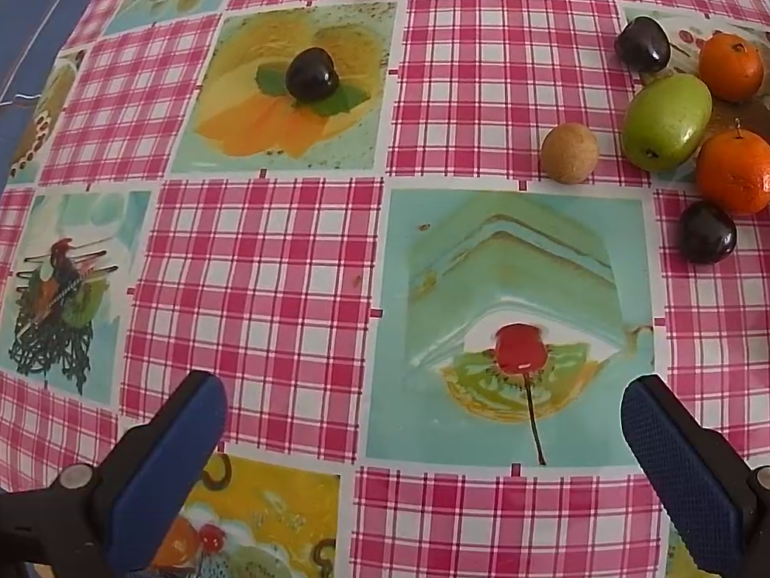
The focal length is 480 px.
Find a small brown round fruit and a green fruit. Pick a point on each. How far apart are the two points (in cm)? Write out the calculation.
Small brown round fruit: pixel (568, 149), depth ≈ 18.6 cm
Green fruit: pixel (668, 114), depth ≈ 17.5 cm
Offset in the image plane ≈ 4.5 cm
Depth offset = 18.6 - 17.5 = 1.1 cm
Distance = √(offset in the image plane² + depth offset²) = √(4.5² + 1.1²) = 4.6 cm
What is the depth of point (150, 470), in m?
0.068
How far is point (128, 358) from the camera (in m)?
0.195
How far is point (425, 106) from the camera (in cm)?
22.6
